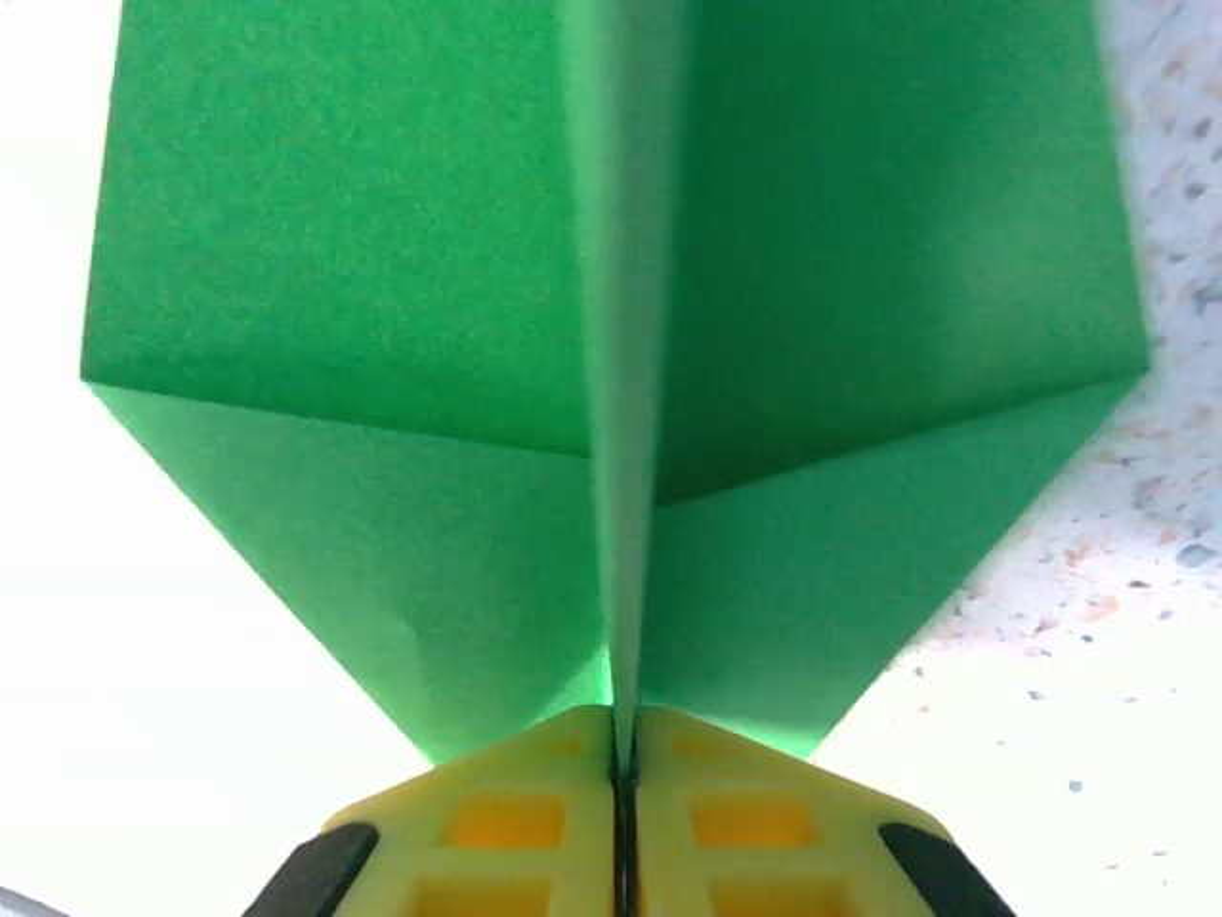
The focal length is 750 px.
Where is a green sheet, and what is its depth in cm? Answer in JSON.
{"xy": [596, 344], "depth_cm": 7.9}
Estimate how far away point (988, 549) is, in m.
0.096
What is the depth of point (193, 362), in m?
0.065
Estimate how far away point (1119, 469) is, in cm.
8.9
